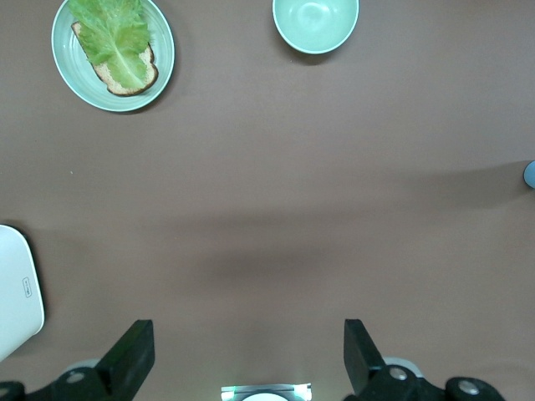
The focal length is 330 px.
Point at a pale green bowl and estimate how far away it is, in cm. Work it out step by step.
Pixel: (315, 23)
Edge pixels: (276, 27), (354, 27)
Span in the image = 354 - 276 = 78 px
True span ≈ 12.4 cm
Distance from the camera = focal length × true span / span in the image = 330 × 12.4 / 78 = 52.5 cm
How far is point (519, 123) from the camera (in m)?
0.597
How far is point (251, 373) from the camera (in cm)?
69.6
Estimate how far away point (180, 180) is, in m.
0.604
